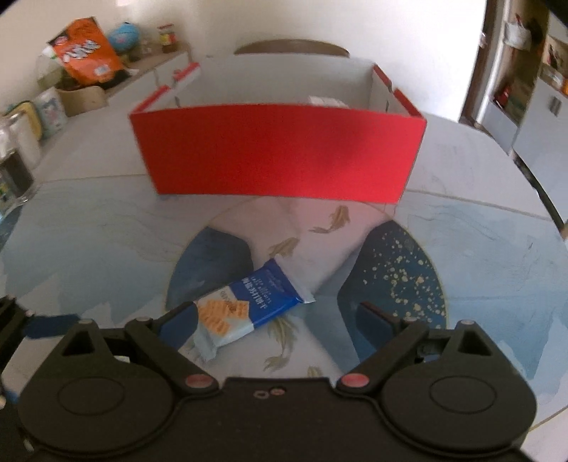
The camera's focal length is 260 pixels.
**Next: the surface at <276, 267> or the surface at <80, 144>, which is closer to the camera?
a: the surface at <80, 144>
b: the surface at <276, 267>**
b

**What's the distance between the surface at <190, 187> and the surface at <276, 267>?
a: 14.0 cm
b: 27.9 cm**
a

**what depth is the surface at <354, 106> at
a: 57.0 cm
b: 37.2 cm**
b

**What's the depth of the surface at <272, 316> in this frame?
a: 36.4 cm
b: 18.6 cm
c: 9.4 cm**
b

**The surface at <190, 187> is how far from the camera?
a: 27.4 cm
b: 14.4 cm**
a

